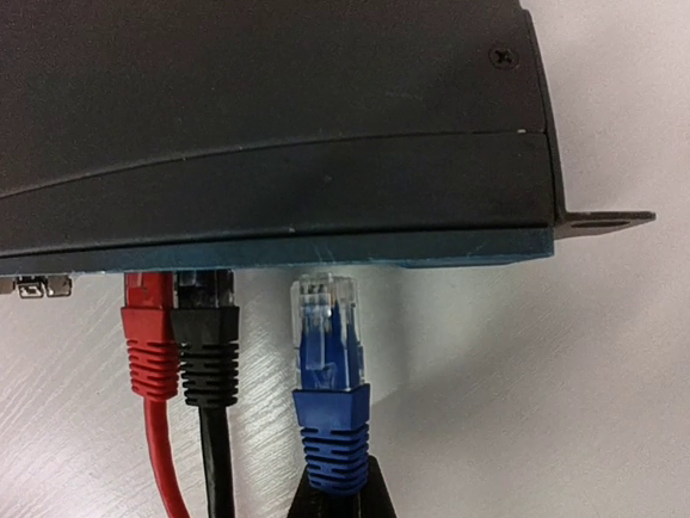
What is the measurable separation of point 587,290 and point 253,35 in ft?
0.338

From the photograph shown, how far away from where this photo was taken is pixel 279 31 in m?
0.071

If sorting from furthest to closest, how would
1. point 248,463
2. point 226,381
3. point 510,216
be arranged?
1. point 248,463
2. point 226,381
3. point 510,216

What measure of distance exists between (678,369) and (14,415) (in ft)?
0.822

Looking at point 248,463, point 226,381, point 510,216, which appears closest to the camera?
point 510,216

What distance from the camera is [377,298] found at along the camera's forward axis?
0.354 ft

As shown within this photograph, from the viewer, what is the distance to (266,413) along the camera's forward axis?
0.111 metres

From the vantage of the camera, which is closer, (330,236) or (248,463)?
(330,236)

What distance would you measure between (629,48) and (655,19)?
0.022 metres

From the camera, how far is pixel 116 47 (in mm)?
78

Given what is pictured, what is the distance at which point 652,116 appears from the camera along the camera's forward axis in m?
0.097

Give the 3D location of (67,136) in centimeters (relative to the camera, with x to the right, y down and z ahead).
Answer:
(-6.5, -2.9, 7.8)

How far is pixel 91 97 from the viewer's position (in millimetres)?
78

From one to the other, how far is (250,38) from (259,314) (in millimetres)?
72

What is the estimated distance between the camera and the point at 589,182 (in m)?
0.100

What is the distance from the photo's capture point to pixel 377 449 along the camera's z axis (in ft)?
0.346

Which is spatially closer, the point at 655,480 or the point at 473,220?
the point at 473,220

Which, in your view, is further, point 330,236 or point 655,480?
point 655,480

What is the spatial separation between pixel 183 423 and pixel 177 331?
51 millimetres

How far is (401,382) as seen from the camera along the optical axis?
0.106 metres

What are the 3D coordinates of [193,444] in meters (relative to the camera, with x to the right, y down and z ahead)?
(-0.048, 0.058, 0.114)

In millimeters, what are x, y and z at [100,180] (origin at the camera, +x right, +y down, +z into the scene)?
(-52, -17, 75)

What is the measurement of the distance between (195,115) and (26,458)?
171 millimetres
